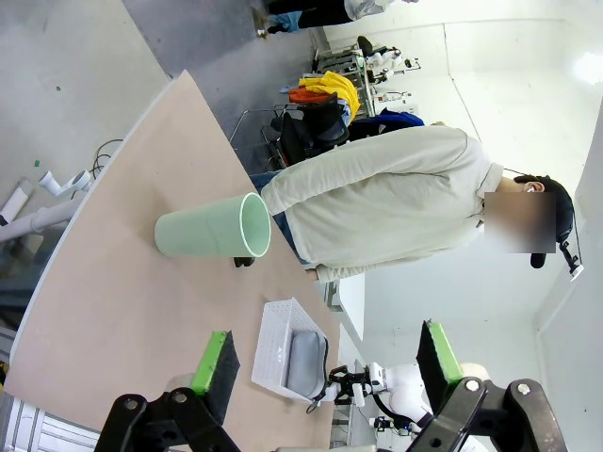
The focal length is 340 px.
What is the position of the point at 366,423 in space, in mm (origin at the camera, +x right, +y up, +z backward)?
(433, -1359, -2296)

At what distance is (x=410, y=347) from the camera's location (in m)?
3.496

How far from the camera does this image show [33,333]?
0.268 m

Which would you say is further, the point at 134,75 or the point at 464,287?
the point at 464,287

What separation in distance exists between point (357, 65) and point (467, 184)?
184.76 inches

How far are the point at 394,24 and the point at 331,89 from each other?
10.553 feet

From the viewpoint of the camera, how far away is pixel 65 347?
306 millimetres

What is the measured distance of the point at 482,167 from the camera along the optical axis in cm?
85.9

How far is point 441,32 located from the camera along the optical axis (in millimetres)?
4474

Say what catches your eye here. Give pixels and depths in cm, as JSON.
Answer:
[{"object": "cup", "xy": [211, 226], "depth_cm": 43.1}]

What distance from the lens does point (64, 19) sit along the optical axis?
982mm

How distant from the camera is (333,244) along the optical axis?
3.439 ft

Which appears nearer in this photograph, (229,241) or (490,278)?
(229,241)

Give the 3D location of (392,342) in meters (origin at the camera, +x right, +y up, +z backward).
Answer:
(0.939, -1.114, -3.622)

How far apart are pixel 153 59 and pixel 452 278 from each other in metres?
2.843

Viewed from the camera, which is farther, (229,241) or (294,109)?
(294,109)

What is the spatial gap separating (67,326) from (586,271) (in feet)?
9.489

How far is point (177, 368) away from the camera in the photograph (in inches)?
19.25
